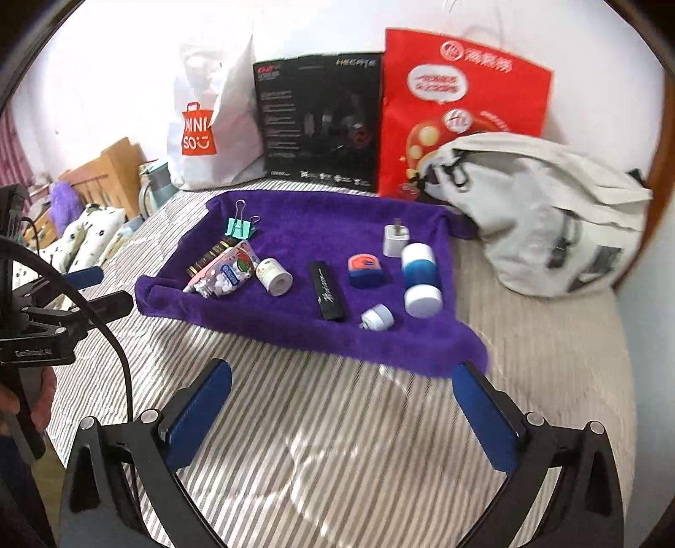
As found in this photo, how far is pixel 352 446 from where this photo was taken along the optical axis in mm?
179

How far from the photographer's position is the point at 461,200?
259 mm

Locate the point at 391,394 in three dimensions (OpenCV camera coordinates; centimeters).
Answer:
(4.2, 9.2, 20.7)

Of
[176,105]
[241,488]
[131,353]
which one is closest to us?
[241,488]

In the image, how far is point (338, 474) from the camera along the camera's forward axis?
163mm

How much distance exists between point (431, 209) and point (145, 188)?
611 millimetres

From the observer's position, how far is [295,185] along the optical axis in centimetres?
44.0

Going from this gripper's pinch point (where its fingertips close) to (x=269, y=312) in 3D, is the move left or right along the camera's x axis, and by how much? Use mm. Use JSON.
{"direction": "left", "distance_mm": 65}

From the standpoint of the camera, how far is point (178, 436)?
0.199 ft

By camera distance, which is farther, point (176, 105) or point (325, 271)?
point (176, 105)

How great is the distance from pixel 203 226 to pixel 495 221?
1.223 feet

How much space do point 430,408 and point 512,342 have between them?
0.119 metres

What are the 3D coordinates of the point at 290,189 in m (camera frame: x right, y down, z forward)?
(-0.094, -0.174, 0.432)

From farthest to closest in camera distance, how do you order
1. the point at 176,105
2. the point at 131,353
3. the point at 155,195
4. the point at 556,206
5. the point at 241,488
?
the point at 155,195, the point at 176,105, the point at 131,353, the point at 556,206, the point at 241,488

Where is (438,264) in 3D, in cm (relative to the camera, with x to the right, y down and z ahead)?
(10.4, -2.5, 26.7)

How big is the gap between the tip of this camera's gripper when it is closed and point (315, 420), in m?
0.101

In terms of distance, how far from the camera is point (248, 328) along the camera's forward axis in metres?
0.230

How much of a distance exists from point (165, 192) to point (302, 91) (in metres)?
0.410

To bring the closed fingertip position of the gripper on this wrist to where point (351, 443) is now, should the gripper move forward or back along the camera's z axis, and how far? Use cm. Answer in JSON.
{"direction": "forward", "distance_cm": 5.1}

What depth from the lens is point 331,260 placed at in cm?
30.6

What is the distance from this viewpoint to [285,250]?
0.319 metres

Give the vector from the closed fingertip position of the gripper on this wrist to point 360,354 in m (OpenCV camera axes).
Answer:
(0.014, 0.022, 0.091)

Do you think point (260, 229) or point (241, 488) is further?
point (260, 229)

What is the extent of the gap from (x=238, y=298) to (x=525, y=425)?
276 millimetres

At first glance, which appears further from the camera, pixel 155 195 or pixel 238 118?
pixel 155 195

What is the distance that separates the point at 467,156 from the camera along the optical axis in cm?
24.1

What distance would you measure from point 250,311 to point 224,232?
0.186 meters
